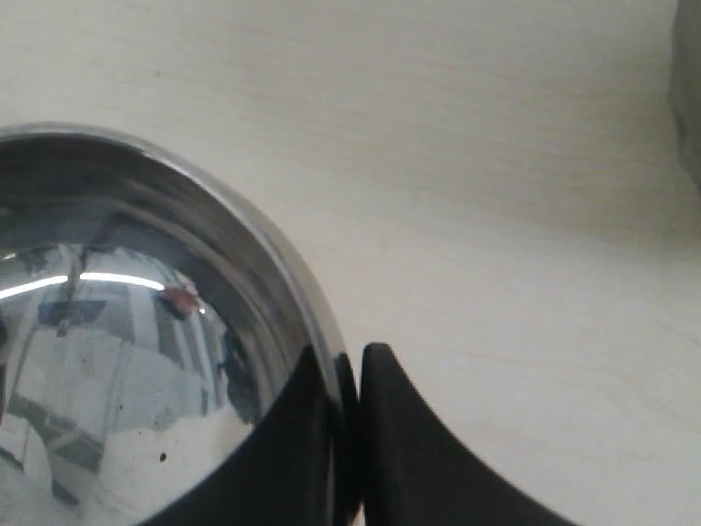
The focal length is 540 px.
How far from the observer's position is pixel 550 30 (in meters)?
0.174

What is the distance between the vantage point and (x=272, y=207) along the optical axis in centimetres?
17.9

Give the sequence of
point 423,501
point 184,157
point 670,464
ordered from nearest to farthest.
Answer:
1. point 423,501
2. point 670,464
3. point 184,157

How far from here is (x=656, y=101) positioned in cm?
16.6

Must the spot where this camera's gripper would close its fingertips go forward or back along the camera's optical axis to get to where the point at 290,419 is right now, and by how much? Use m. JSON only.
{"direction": "back", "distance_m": 0.035}

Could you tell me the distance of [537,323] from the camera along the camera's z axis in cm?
16.1

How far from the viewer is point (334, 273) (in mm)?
173

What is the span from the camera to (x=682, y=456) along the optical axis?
5.89 inches

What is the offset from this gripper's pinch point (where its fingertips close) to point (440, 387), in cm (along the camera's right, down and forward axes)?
(2.8, 1.2, 4.2)

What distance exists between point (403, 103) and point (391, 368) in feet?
0.339

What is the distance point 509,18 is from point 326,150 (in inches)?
2.88

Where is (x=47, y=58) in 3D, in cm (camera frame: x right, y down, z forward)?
(-11.1, -6.7, 20.1)

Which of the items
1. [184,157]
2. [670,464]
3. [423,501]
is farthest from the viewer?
[184,157]

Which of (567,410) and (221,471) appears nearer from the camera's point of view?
(221,471)

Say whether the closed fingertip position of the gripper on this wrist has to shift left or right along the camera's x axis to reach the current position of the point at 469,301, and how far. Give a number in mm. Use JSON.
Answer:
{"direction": "right", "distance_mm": 37}

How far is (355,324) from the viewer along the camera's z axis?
0.554ft

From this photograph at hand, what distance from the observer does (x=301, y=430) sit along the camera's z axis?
0.268 feet

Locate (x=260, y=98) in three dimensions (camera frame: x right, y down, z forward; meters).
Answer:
(-0.031, -0.049, 0.186)

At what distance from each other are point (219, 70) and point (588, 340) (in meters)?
0.148

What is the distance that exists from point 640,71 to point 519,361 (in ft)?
0.316

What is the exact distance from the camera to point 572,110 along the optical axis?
0.169 m

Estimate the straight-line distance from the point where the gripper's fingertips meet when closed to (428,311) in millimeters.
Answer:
53

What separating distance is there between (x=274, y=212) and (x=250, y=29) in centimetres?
6.7

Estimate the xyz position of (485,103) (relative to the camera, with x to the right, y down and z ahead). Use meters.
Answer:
(0.044, -0.044, 0.174)

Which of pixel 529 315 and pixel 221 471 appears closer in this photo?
pixel 221 471

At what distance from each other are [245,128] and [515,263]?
99 mm

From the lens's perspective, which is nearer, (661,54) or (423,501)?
(423,501)
